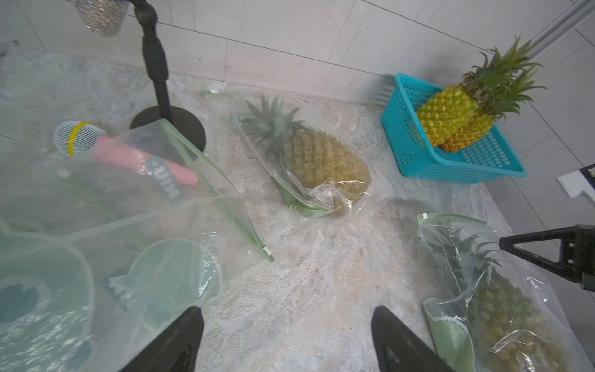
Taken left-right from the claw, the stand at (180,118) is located 0.185m left.
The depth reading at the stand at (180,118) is 0.355m.
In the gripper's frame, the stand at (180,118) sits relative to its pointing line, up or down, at 0.037m up.
